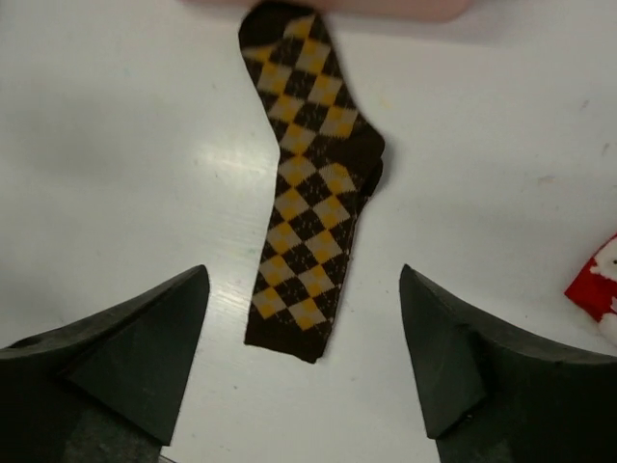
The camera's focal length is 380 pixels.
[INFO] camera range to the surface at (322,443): 325 mm.
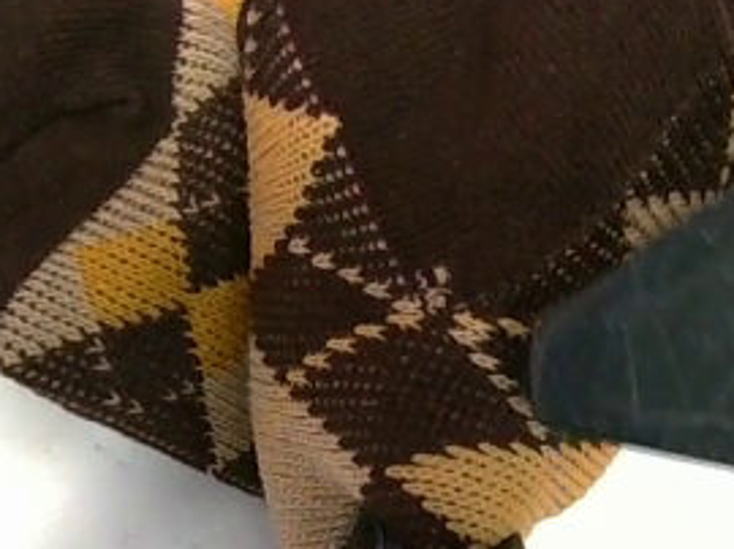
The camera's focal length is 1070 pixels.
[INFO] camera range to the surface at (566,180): 116 mm.
